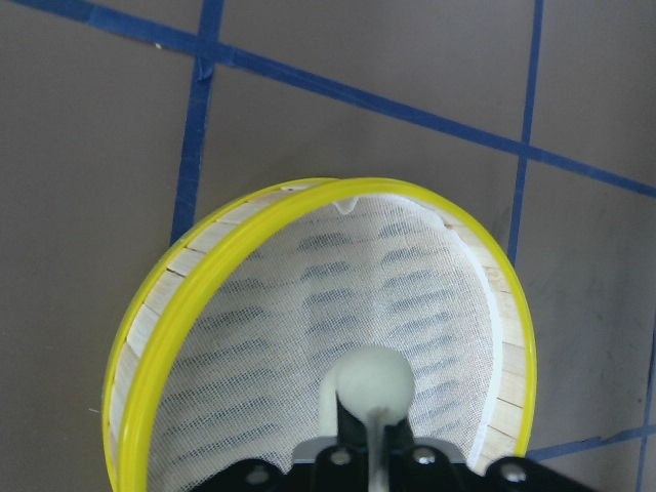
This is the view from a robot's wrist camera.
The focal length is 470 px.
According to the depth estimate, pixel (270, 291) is 23 cm from the camera.
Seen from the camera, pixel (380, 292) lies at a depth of 26 cm.
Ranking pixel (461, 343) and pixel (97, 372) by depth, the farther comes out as pixel (461, 343).
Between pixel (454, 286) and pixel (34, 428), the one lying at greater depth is pixel (454, 286).
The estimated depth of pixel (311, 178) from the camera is 24 cm.
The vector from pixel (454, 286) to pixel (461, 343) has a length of 4 cm.
